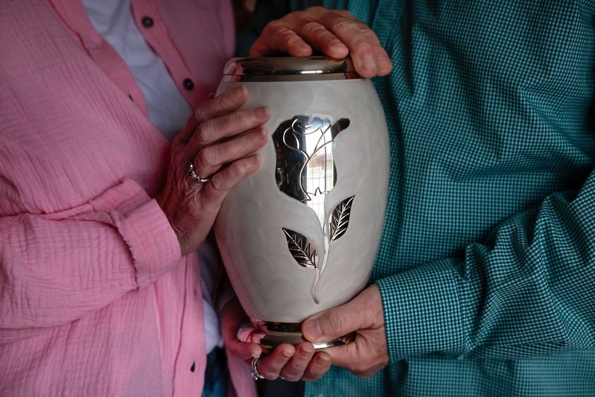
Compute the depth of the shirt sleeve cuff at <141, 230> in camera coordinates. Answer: roughly 59.2 centimetres
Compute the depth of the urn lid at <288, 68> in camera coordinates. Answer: roughly 55.0 centimetres
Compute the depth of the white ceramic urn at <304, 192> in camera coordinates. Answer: roughly 54.9 centimetres
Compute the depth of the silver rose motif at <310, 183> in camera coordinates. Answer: roughly 54.7 centimetres
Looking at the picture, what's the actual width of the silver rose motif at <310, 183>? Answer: roughly 6.4 centimetres
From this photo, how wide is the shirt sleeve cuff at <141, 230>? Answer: roughly 4.4 centimetres
